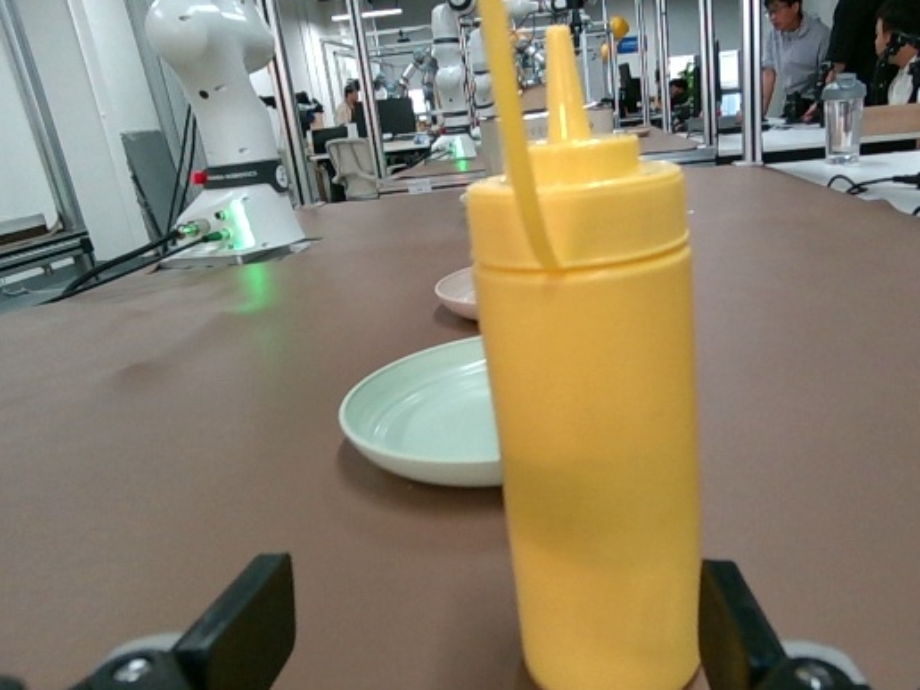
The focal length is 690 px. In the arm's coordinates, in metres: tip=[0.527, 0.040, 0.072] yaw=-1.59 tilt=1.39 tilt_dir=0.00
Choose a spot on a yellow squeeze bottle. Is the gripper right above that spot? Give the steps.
Yellow squeeze bottle: at (582, 252)
Going straight down, the gripper lands: below the picture
Gap right in the picture ≈ 0.028 m
Gap up in the picture ≈ 0.023 m
Picture right, in the arm's axes = (cos(yaw), sin(yaw)) = (cos(-1.59), sin(-1.59)) = (-0.019, -1.000)
Picture up, in the arm's axes = (-sin(yaw), cos(yaw)) = (1.000, -0.019)
Move = gap right * picture right + gap up * picture up = 0.028 * (-0.019, -1.000) + 0.023 * (1.000, -0.019) = (0.022, -0.028) m
New position = tip + move = (0.527, 0.040) + (0.022, -0.028) = (0.549, 0.012) m
Distance to move = sqrt(0.022^2 + (-0.028)^2) = 0.036 m
Lined up (within 0.02 m)? 0.036 >= 0.02, so no
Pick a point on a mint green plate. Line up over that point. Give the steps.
Mint green plate: at (419, 418)
Going straight down, the gripper lands: below the picture
Gap right in the picture ≈ -0.074 m
Gap up in the picture ≈ 0.257 m
Picture right, in the arm's axes = (cos(yaw), sin(yaw)) = (cos(-1.59), sin(-1.59)) = (-0.019, -1.000)
Picture up, in the arm's axes = (-sin(yaw), cos(yaw)) = (1.000, -0.019)
Move = gap right * picture right + gap up * picture up = -0.074 * (-0.019, -1.000) + 0.257 * (1.000, -0.019) = (0.258, 0.069) m
New position = tip + move = (0.527, 0.040) + (0.258, 0.069) = (0.785, 0.109) m
Distance to move = sqrt(0.258^2 + 0.069^2) = 0.267 m
Already lined up (within 0.02 m)? 0.267 >= 0.02, so no
